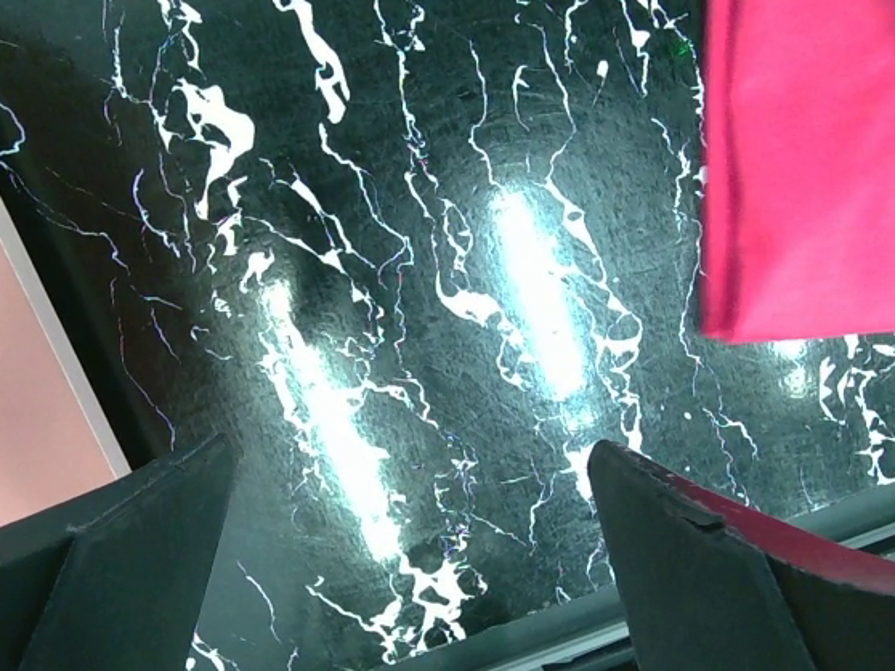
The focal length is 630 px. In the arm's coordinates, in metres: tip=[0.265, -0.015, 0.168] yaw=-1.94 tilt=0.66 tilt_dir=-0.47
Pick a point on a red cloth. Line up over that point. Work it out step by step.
Red cloth: pixel (818, 66)
Going straight down, the gripper lands at: (387, 345)
Gap right in the image ≈ 0.194 m
Gap up in the image ≈ 0.131 m
Image right, in the arm's axes = (cos(yaw), sin(yaw)) = (cos(-1.94), sin(-1.94)) = (-0.361, -0.933)
Image up, in the arm's axes = (-sin(yaw), cos(yaw)) = (0.933, -0.361)
Move = gap right · image right + gap up · image up = 0.194 · (-0.361, -0.933) + 0.131 · (0.933, -0.361) = (0.052, -0.228) m
Target = tip + move = (0.265, -0.015) + (0.052, -0.228) = (0.317, -0.243) m
Length of the move = √(0.052² + (-0.228)²) = 0.234 m
Lined up before moving (within 0.02 m)? 0.234 ≥ 0.02, so no
